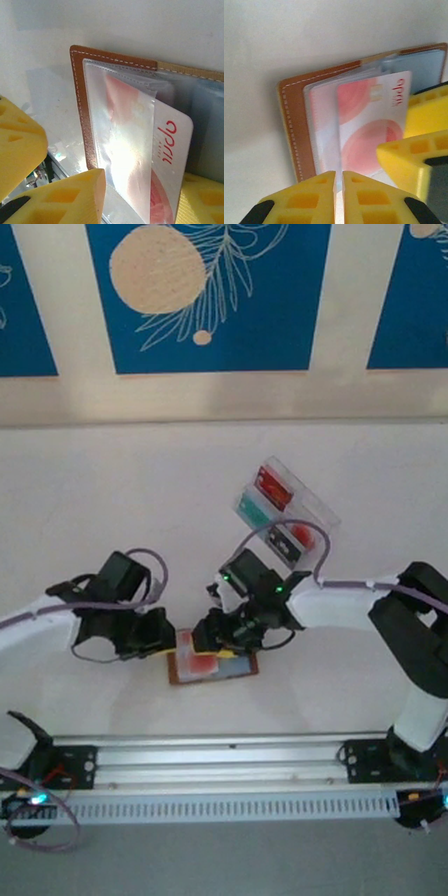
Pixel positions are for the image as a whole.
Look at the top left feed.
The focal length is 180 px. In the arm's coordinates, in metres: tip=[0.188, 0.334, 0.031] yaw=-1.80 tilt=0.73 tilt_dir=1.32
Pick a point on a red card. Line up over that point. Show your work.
Red card: pixel (171, 140)
Going straight down, the gripper lands at: (139, 175)
Gap right in the image ~ 0.017 m
Gap up in the image ~ 0.031 m
Image right, in the arm's axes = (cos(yaw), sin(yaw)) = (cos(-1.80), sin(-1.80)) = (-0.227, -0.974)
Image up, in the arm's axes = (-sin(yaw), cos(yaw)) = (0.974, -0.227)
Move = gap right * image right + gap up * image up = 0.017 * (-0.227, -0.974) + 0.031 * (0.974, -0.227) = (0.026, -0.024) m
Target = tip + move = (0.188, 0.334) + (0.026, -0.024) = (0.214, 0.310) m
Length of the move = sqrt(0.026**2 + (-0.024)**2) = 0.035 m
Lined up before moving (within 0.02 m)? 0.035 >= 0.02, so no
